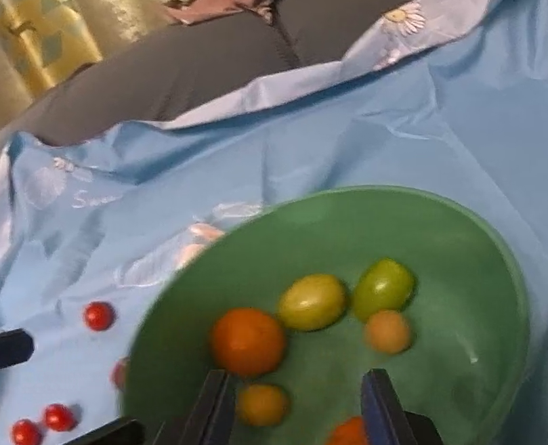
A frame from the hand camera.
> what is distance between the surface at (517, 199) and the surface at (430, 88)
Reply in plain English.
20.4 cm or so.
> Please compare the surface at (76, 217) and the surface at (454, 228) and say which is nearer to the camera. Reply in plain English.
The surface at (454, 228) is nearer the lens.
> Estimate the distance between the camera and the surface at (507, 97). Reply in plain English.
Its depth is about 43.2 cm.
